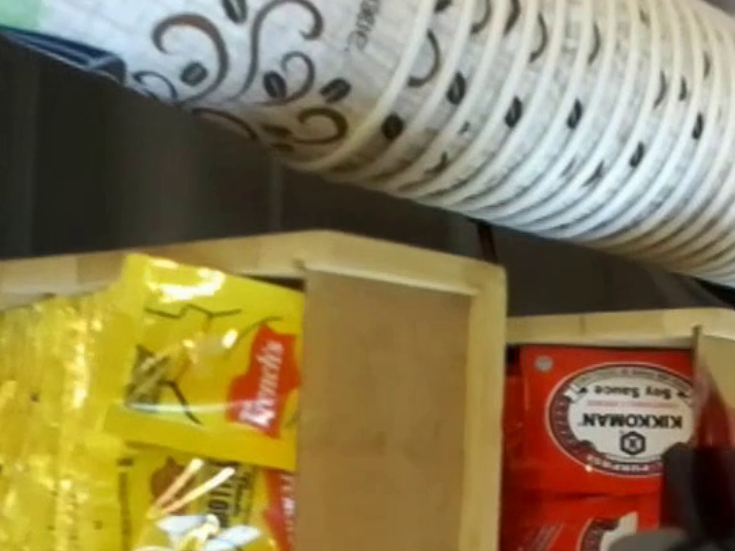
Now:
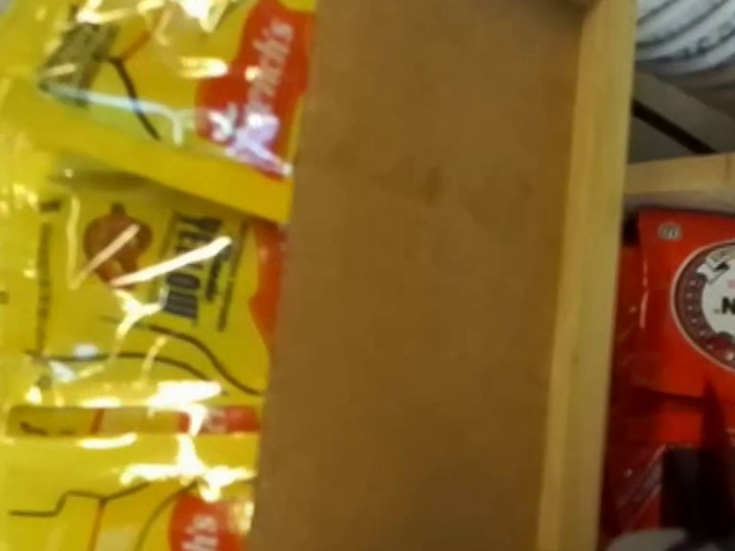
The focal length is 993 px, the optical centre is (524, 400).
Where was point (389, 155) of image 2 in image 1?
[351, 432]
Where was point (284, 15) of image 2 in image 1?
[276, 337]
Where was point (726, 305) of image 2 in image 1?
[586, 419]
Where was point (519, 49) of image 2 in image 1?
[428, 339]
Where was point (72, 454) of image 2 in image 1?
out of view
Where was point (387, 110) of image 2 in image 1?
[348, 404]
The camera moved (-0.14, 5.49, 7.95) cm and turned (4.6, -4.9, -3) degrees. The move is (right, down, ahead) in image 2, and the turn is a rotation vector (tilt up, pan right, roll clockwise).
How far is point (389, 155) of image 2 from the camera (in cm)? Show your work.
Same point in image 1: (351, 432)
Lens distortion: small
Without the rotation = (351, 432) rotated by (-4.6, 4.9, 3) degrees = (433, 505)
Disparity in y = 505 - 155 = 350 px
Pixels from centre = 505 - 400 = 105 px
Depth = (focal length * move down - pixels from centre * move ahead) / disparity = (993 * 5.49 - 105 * 7.95) / 350 = (5451.57 - 834.75) / 350 = 4616.82 / 350 = 13.2 cm
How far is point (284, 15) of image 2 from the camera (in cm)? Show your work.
Same point in image 1: (276, 337)
Lens distortion: small
Without the rotation = (276, 337) rotated by (-4.6, 4.9, 3) degrees = (366, 407)
Disparity in y = 407 - 15 = 392 px
Pixels from centre = 407 - 400 = 7 px
Depth = (focal length * move down - pixels from centre * move ahead) / disparity = (993 * 5.49 - 7 * 7.95) / 392 = (5451.57 - 55.65) / 392 = 5395.92 / 392 = 13.8 cm
